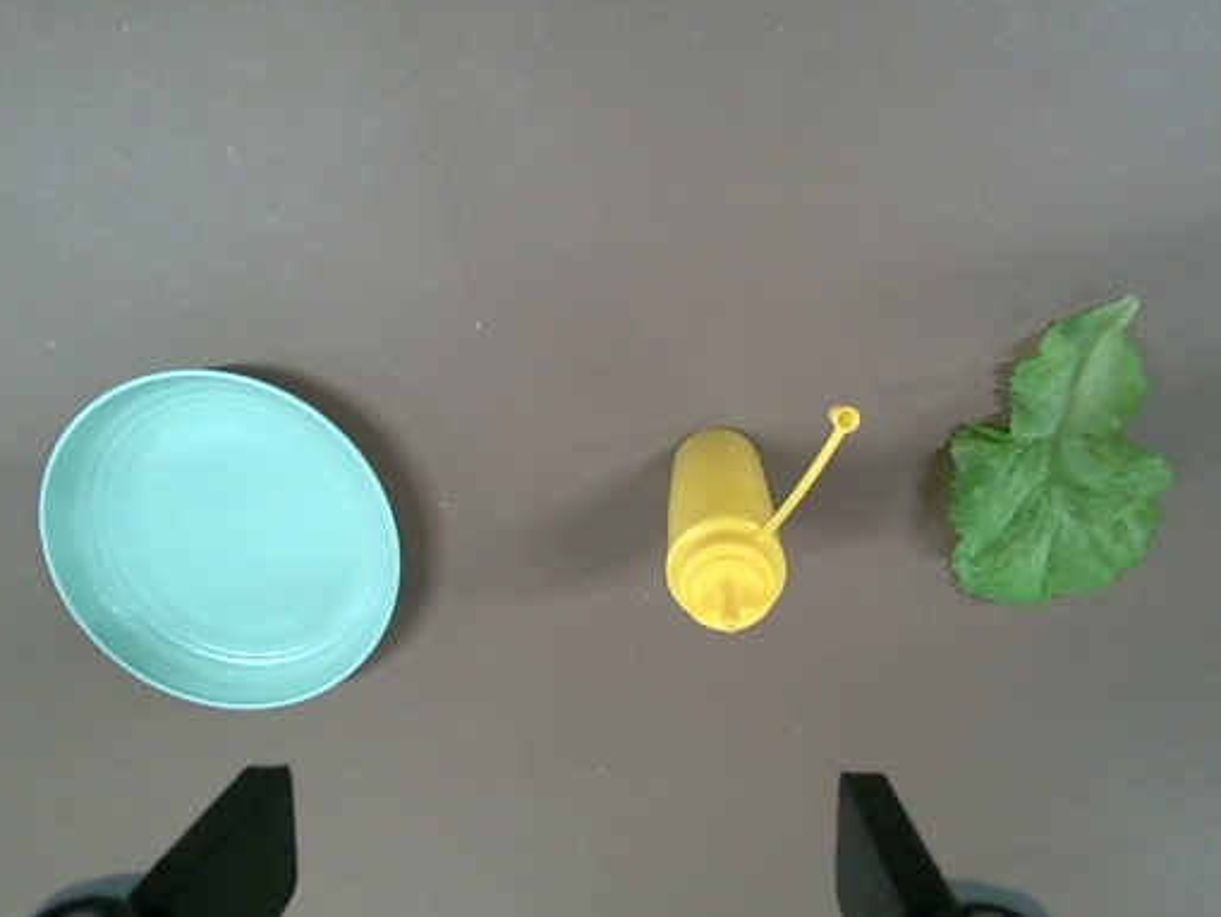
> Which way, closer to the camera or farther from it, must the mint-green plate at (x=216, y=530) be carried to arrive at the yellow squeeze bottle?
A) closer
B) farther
A) closer
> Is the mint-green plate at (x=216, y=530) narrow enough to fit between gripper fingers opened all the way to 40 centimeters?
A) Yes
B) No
A) Yes
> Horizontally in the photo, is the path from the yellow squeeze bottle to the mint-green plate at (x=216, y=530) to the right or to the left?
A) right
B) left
B) left
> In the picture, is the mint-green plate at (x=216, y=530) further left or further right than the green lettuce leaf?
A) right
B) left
B) left
